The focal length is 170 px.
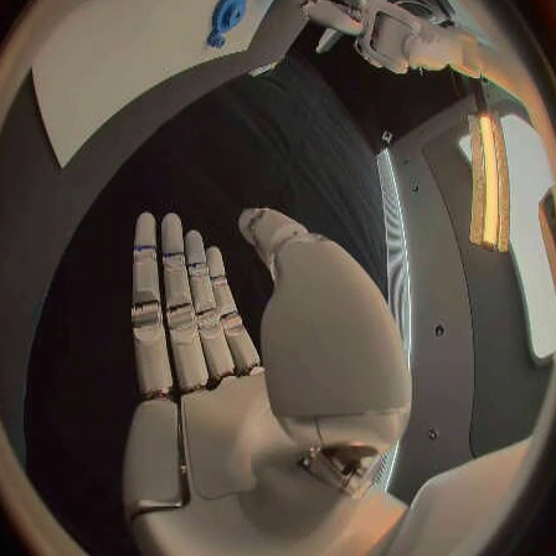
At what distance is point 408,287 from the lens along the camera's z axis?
137.4cm

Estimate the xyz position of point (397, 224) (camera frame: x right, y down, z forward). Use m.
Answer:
(1.447, -0.511, 1.689)

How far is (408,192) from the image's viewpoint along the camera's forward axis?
1644 mm

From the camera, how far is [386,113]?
5.549 ft

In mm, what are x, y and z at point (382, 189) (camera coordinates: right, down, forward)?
(1532, -1016, 2034)

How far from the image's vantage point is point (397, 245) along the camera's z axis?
161.5 cm

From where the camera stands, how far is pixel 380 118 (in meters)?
1.786

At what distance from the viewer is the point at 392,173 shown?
1.937 meters

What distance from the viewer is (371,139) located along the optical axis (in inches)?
83.01

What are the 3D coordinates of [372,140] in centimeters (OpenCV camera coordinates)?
(156.6, -176.0, 212.3)

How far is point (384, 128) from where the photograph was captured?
1.890m

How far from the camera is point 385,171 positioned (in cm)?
207.1
